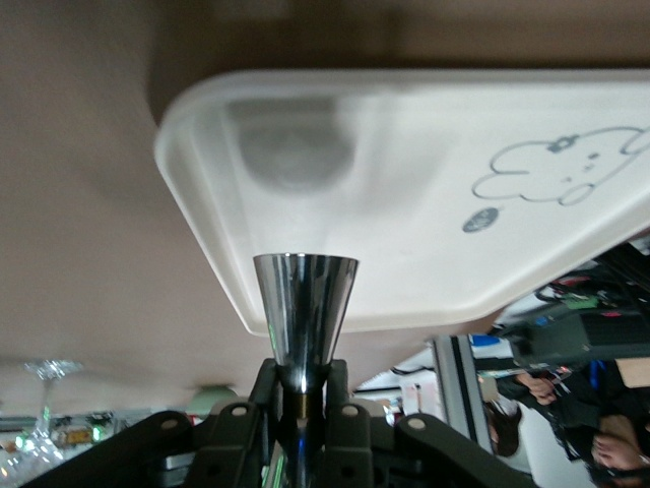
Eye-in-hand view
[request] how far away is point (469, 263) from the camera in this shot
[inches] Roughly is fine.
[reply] It's about 11 in away.
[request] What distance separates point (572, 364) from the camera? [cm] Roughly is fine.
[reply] Roughly 44 cm.
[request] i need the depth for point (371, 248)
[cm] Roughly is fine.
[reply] The depth is 23 cm.
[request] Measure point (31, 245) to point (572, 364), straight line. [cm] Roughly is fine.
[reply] 51 cm
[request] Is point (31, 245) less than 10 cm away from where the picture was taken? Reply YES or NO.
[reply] NO
